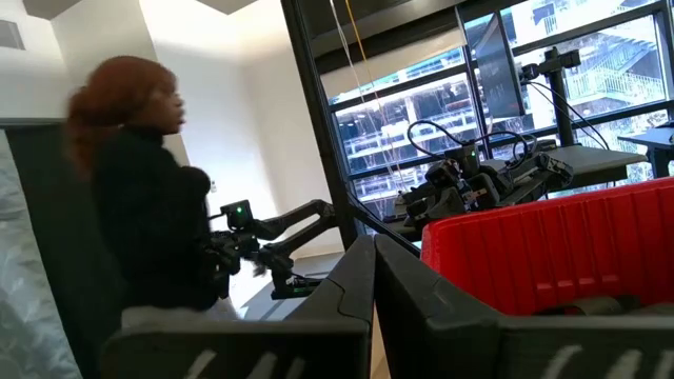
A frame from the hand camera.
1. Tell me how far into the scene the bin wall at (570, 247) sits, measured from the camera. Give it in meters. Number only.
0.568
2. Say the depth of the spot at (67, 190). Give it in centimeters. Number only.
230.2
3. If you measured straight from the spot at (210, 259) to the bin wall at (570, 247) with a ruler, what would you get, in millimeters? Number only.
825
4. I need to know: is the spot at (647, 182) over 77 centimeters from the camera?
no
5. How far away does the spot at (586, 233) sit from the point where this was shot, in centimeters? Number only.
55.9
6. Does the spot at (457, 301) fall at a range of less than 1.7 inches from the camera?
no
